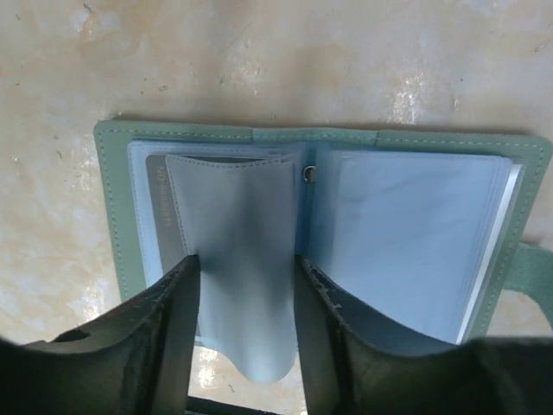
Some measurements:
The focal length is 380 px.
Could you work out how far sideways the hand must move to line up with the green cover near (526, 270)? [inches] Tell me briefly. 4.4 inches to the right or so.
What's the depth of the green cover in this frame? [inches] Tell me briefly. It's about 5.8 inches away.
